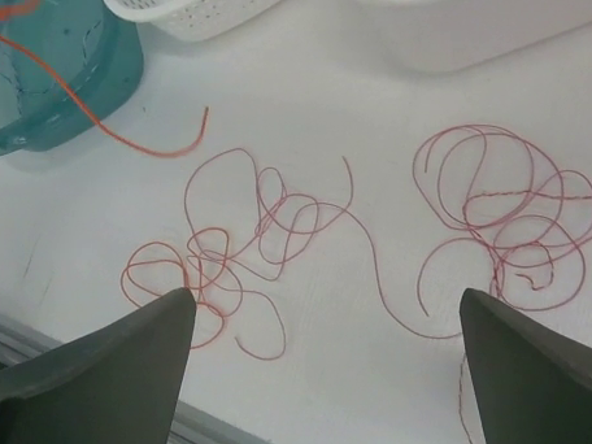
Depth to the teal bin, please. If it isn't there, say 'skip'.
approximately 69.1 centimetres
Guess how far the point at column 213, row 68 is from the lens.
approximately 56.2 centimetres
